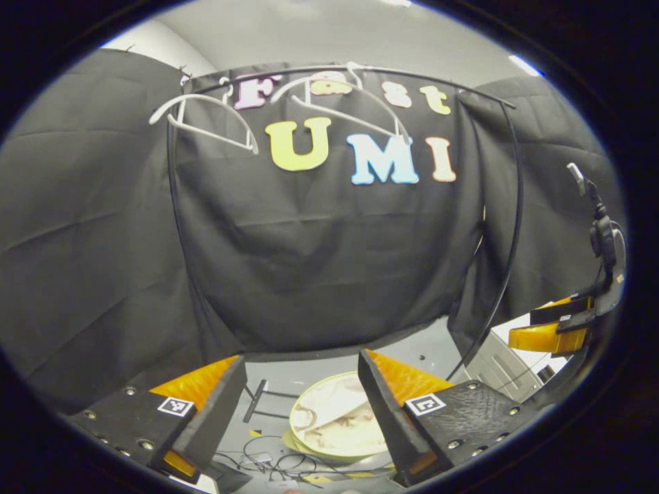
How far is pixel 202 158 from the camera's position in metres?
0.867

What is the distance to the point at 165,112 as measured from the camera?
0.706 m

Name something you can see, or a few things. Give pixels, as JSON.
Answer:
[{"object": "thin black curved rack pole", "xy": [517, 219]}]

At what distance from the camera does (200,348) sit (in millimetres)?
933

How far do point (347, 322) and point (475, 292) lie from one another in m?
0.805

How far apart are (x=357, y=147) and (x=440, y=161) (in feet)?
1.446

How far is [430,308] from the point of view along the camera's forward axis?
1.221 metres

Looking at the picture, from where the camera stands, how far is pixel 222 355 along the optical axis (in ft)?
3.628

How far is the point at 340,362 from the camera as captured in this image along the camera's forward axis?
112.2cm

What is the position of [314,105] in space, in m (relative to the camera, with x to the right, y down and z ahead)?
(-0.045, -0.839, 0.921)

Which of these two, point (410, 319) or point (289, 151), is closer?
point (289, 151)

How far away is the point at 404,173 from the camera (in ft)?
3.214

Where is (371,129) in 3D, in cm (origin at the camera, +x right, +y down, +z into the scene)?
(22.8, -66.2, 93.9)

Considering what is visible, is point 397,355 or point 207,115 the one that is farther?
point 397,355

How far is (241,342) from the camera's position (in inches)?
46.90

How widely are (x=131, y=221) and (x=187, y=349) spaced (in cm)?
77.8

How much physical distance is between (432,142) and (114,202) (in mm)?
1493

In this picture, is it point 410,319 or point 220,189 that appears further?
point 410,319
